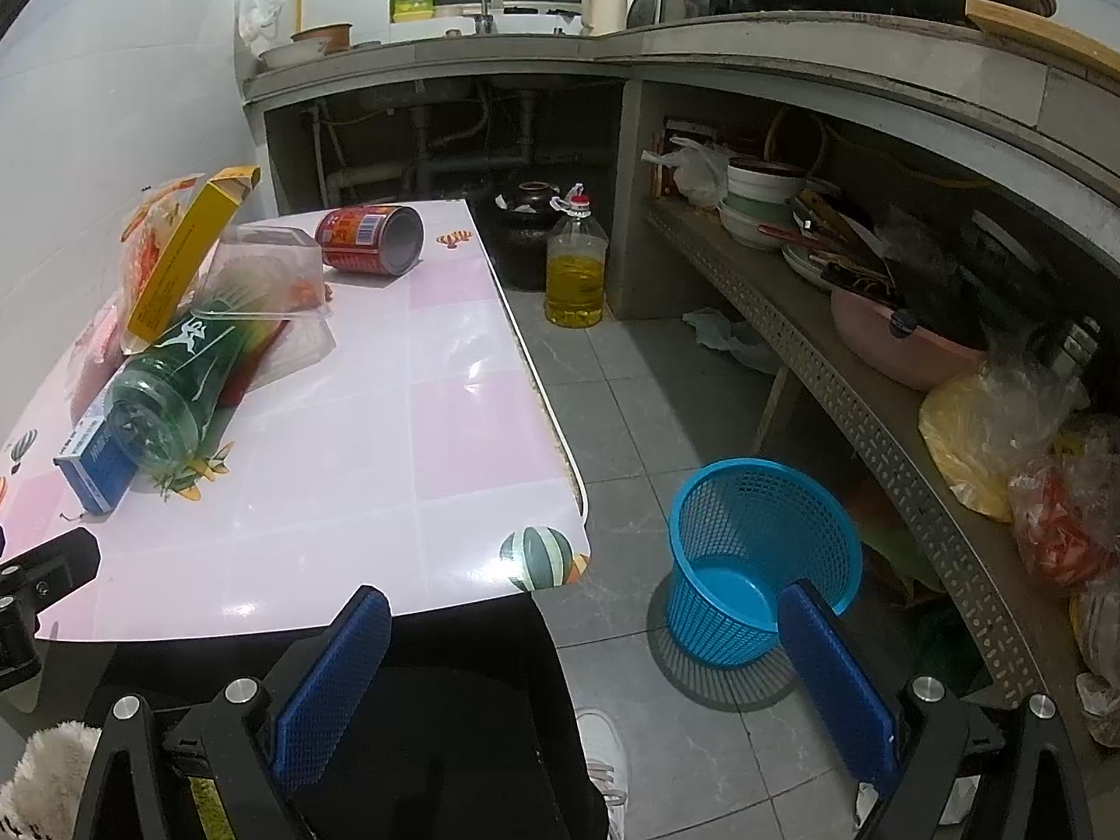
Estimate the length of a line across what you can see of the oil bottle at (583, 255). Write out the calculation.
Real span ≈ 15.0 cm
Edge pixels: (547, 253), (605, 257)
Apparent span = √((605 − 547)² + (257 − 253)²) = 58 px
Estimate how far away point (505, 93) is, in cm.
115.8
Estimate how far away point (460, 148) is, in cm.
130.6
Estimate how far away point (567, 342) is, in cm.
120.0
